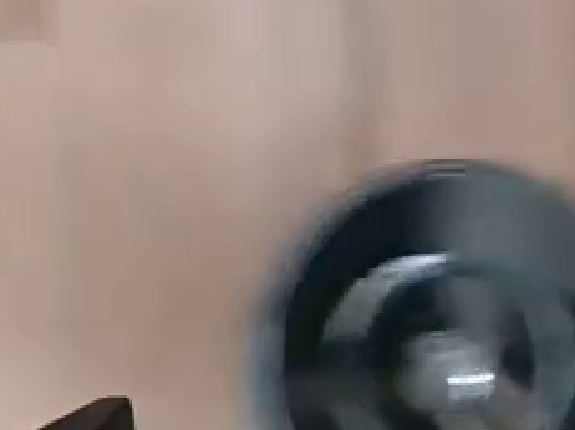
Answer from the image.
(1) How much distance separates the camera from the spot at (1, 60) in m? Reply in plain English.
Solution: The range from the camera to the spot at (1, 60) is 0.241 m.
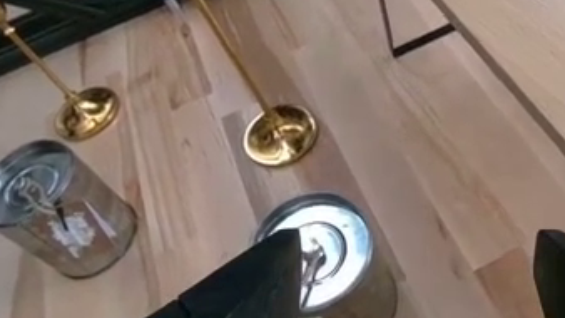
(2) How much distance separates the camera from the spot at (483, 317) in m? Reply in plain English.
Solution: The range from the camera to the spot at (483, 317) is 0.345 m.
